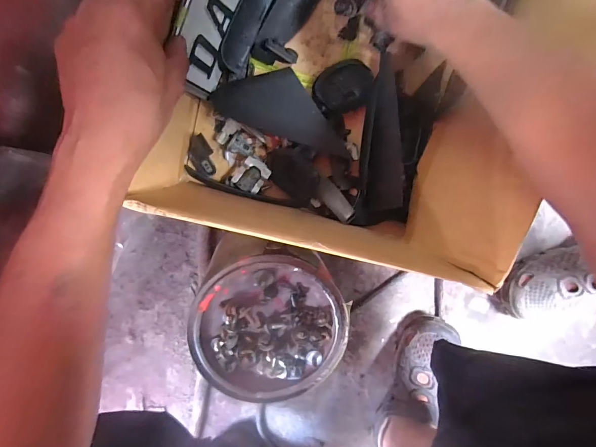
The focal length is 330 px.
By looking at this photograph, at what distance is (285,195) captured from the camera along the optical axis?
0.439m

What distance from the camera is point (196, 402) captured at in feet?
1.770

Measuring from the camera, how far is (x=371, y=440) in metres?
0.576

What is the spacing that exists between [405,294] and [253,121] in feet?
1.219

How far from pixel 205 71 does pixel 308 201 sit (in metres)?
0.199

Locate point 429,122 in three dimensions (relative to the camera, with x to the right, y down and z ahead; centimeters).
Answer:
(17.5, -13.5, 43.3)

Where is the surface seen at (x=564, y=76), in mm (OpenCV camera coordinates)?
(185, -102, 226)

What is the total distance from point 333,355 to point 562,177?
257 mm

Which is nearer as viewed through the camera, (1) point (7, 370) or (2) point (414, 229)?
(1) point (7, 370)

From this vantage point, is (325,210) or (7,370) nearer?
(7,370)

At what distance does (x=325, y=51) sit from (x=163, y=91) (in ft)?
0.898

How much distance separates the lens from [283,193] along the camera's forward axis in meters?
0.438

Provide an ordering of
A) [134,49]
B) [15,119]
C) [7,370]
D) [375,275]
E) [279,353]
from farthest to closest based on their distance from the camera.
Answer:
[375,275], [15,119], [279,353], [134,49], [7,370]

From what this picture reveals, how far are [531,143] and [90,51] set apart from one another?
1.046 feet

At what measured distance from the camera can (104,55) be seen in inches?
8.39

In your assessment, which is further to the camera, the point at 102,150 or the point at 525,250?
the point at 525,250

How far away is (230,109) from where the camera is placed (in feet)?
1.360

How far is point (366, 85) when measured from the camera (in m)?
0.428

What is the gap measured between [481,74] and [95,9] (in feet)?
0.966

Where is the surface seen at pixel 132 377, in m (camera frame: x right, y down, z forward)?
(-0.268, 0.251, 0.529)

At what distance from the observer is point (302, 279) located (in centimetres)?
33.7

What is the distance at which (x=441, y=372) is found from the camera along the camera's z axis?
1.415ft

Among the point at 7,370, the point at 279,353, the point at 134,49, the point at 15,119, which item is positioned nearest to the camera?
the point at 7,370
